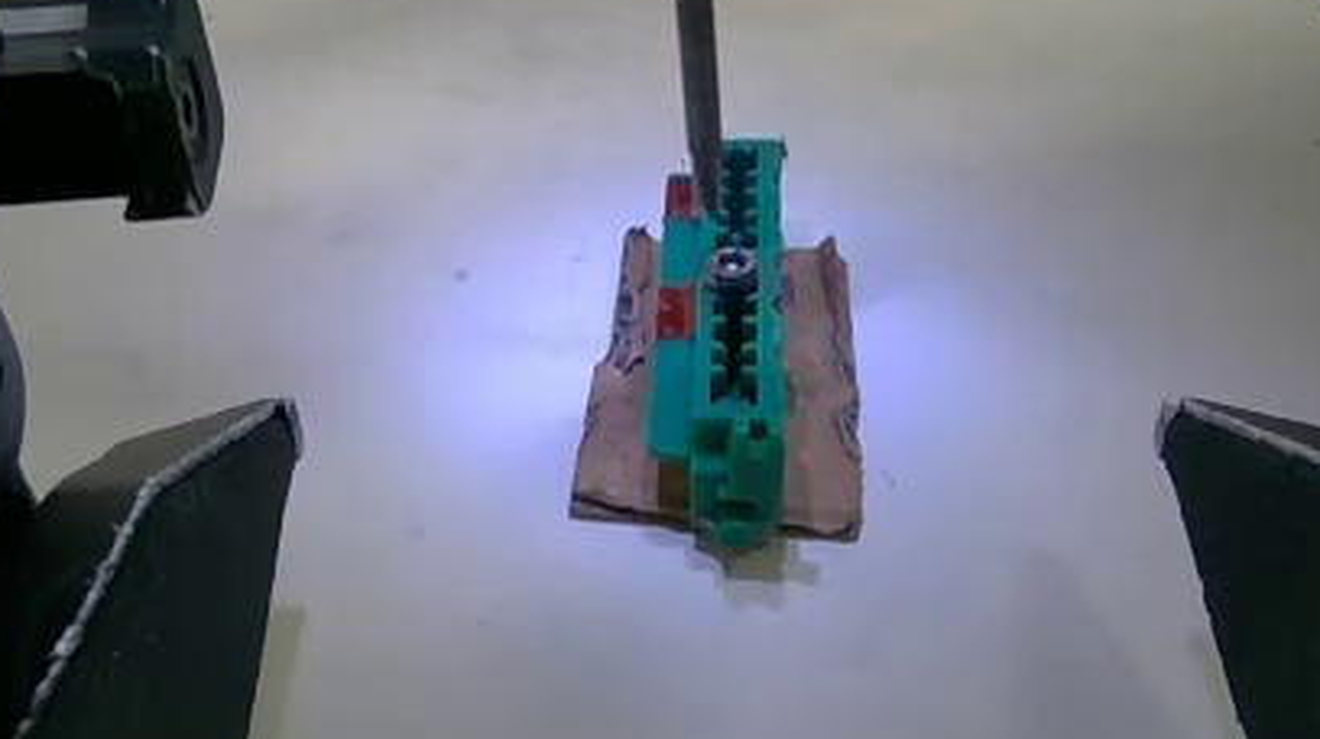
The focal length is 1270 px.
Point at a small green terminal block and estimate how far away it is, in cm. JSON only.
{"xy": [715, 416], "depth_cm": 11.6}
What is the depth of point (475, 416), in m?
0.136
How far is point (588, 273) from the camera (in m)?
0.152
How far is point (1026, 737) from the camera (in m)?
0.109
